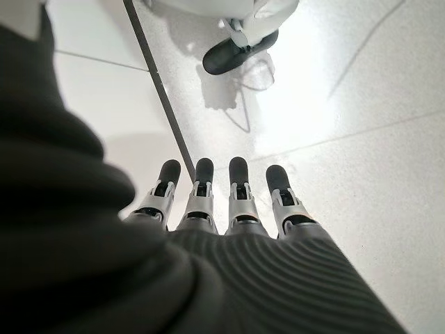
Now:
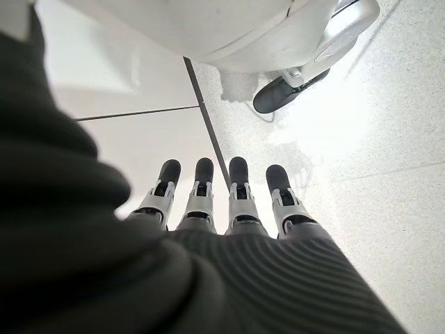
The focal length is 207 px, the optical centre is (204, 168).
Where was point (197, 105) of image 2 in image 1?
[147, 69]
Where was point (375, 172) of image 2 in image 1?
[326, 139]
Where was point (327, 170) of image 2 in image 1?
[282, 139]
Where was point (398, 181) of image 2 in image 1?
[347, 147]
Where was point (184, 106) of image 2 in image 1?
[129, 64]
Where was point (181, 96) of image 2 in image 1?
[125, 53]
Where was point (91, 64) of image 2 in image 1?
out of view
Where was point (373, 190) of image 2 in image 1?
[325, 157]
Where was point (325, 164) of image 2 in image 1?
[280, 134]
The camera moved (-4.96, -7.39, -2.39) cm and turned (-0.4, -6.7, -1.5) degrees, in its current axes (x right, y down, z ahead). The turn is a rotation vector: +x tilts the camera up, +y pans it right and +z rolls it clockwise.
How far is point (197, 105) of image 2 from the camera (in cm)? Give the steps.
Match in image 1: (147, 69)
Lens distortion: small
With the camera's turn undone = (147, 69) rotated by (0.4, 6.7, 1.5) degrees = (175, 69)
Disparity in y = 69 - 105 = -36 px
Pixels from centre = 69 - 168 = -99 px
Depth = (focal length · move down - pixels from centre · move ahead) / disparity = (207 · (-7.39) - (-99) · (-2.39)) / (-36) = (-1529.73 - 236.61) / (-36) = -1766.34 / (-36) = 49.1 cm
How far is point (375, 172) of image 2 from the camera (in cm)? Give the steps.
Match in image 1: (326, 139)
Lens distortion: small
With the camera's turn undone = (326, 139) rotated by (0.4, 6.7, 1.5) degrees = (362, 139)
Disparity in y = 139 - 172 = -33 px
Pixels from centre = 139 - 168 = -29 px
Depth = (focal length · move down - pixels from centre · move ahead) / disparity = (207 · (-7.39) - (-29) · (-2.39)) / (-33) = (-1529.73 - 69.31) / (-33) = -1599.04 / (-33) = 48.5 cm
